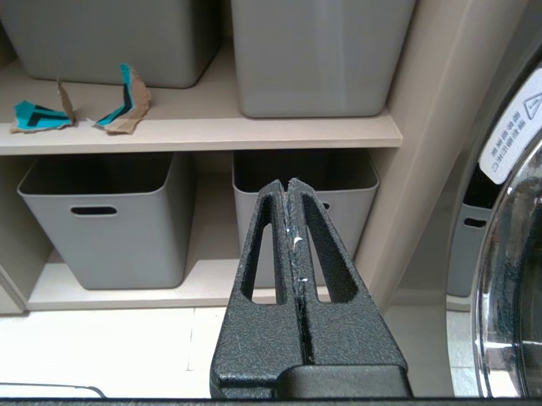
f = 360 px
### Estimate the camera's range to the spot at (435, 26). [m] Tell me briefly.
0.452 m or so.

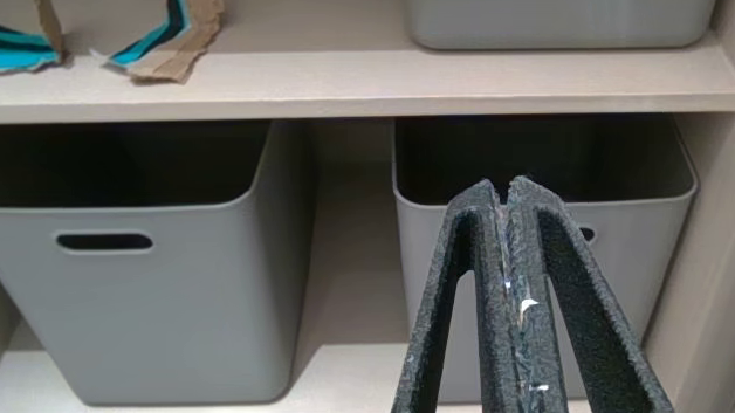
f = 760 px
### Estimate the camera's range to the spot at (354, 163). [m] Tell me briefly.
1.097 m or so.

